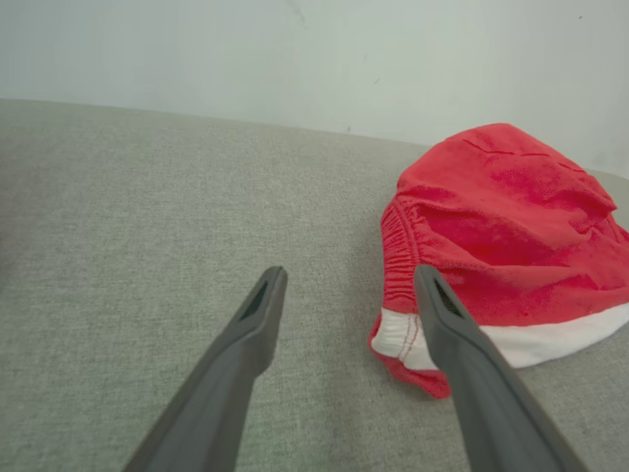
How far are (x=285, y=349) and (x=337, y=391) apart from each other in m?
0.027

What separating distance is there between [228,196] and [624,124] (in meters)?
1.010

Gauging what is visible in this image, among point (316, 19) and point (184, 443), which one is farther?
point (316, 19)

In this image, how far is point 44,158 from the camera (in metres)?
0.209

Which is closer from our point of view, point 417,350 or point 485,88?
point 417,350

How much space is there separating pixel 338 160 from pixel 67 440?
0.237 m

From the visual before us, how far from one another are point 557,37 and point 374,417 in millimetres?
758

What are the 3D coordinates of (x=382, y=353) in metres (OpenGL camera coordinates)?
(0.026, -0.045, -0.124)

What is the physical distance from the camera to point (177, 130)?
27.6cm

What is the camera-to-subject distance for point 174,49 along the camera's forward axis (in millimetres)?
475

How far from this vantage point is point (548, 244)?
165 mm

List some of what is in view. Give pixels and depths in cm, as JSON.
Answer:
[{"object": "garment", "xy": [500, 235], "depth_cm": 15.5}]

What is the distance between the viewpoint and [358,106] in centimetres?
58.7

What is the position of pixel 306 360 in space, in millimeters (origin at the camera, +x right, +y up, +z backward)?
(-3, -52, -136)

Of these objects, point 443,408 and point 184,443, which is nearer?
point 184,443

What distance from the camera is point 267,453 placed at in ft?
0.365

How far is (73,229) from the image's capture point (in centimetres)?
16.7

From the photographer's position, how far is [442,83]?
0.583 m
